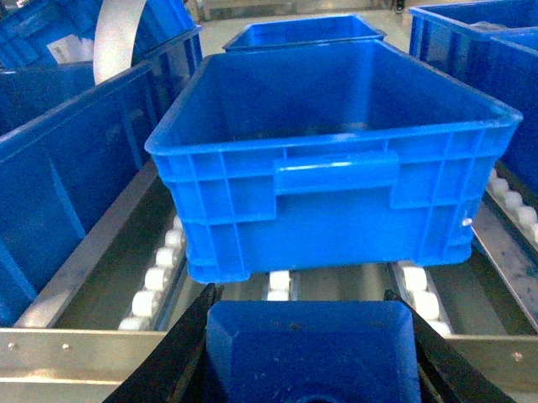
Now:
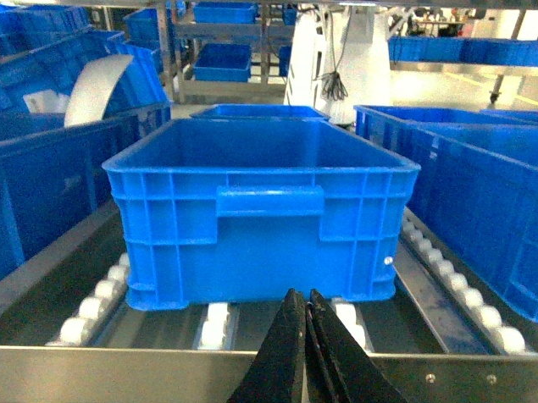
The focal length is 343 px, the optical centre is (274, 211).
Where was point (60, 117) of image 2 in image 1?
[88, 66]
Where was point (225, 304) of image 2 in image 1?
[287, 271]
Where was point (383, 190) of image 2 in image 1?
[470, 148]
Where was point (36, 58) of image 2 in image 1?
[51, 0]
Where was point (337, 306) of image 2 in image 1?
[405, 268]
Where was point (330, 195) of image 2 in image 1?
[405, 161]
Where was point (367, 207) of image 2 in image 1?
[448, 168]
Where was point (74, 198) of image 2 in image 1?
[119, 159]
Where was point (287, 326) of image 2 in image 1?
on the gripper
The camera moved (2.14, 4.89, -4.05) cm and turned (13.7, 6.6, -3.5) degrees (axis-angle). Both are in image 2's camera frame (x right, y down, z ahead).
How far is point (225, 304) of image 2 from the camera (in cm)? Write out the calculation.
In image 1: (287, 271)
Lens distortion: small
With the camera's turn undone = (287, 271) rotated by (-13.7, -6.6, 3.5) degrees = (240, 361)
Shift in y = 361 - 304 = 57 px
Pixels from centre = 361 - 211 = 150 px
Depth = (focal length · move down - pixels from centre · move ahead) / shift = (343 · 4.89 - 150 · (-4.05)) / 57 = (1677.27 - (-607.5)) / 57 = 2284.77 / 57 = 40.1 cm
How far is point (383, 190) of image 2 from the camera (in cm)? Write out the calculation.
In image 1: (470, 148)
Lens distortion: small
With the camera's turn undone = (470, 148) rotated by (-13.7, -6.6, 3.5) degrees = (420, 242)
Shift in y = 242 - 190 = 52 px
Pixels from centre = 242 - 211 = 31 px
Depth = (focal length · move down - pixels from centre · move ahead) / shift = (343 · 4.89 - 31 · (-4.05)) / 52 = (1677.27 - (-125.55)) / 52 = 1802.82 / 52 = 34.7 cm
